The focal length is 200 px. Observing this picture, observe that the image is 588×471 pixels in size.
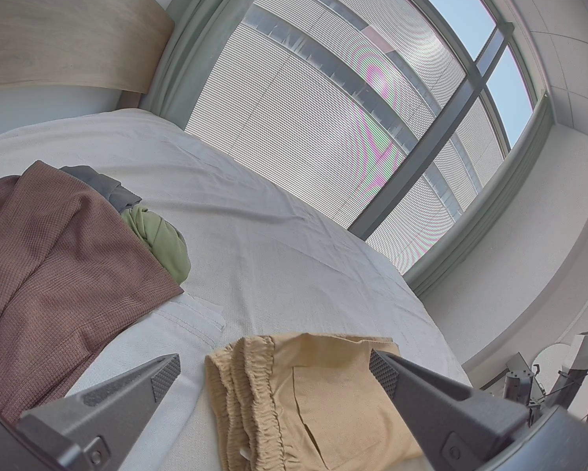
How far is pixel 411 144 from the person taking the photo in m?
1.332

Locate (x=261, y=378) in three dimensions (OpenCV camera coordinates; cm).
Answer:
(-2.7, 12.6, 15.3)

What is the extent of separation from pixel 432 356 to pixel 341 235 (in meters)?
0.712

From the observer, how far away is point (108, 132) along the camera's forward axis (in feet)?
1.320

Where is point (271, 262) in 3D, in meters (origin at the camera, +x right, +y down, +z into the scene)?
(-0.048, 0.057, 0.429)

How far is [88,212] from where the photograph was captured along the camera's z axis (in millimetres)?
148

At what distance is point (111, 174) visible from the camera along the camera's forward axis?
29.4 centimetres

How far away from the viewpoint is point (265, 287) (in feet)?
1.156

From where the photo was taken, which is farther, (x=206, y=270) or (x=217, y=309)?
(x=206, y=270)

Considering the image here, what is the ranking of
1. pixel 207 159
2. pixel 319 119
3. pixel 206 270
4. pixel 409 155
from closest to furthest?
pixel 206 270, pixel 207 159, pixel 319 119, pixel 409 155

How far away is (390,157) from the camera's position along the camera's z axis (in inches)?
53.18

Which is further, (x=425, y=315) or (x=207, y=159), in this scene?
(x=425, y=315)

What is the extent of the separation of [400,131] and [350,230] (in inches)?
31.23

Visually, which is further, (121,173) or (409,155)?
(409,155)

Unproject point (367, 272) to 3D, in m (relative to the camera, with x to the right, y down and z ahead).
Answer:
(0.315, 0.154, 0.849)

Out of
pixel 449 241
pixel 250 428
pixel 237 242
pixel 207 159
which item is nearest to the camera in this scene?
pixel 250 428

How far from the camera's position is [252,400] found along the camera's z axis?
0.135 m

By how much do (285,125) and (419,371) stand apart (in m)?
1.242

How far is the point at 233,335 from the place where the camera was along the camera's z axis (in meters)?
0.236

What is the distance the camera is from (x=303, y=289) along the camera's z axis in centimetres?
42.4

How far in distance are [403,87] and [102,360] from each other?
5.621ft

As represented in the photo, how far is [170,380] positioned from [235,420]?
10.4 centimetres

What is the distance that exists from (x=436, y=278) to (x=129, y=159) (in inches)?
88.72
